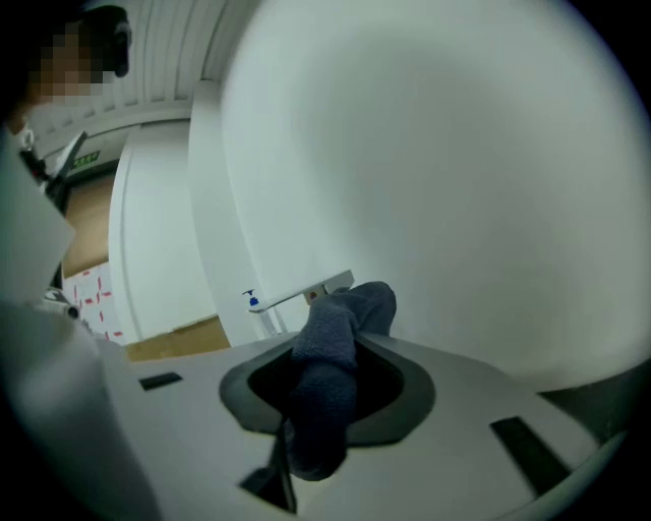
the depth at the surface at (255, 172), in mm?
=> In camera coordinates, the surface at (255, 172) has a depth of 406 millimeters.
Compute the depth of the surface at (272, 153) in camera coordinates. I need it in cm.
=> Relative to the camera, the surface at (272, 153) sits at a depth of 31.4 centimeters.
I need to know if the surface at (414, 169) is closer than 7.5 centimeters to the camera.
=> nope
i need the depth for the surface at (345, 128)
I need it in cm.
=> Relative to the camera, the surface at (345, 128) sits at a depth of 16.5 centimeters.
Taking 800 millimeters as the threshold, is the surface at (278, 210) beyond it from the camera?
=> nope
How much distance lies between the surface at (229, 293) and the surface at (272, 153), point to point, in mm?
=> Measured in 3D, the distance from the surface at (229, 293) to the surface at (272, 153) is 530 millimeters.
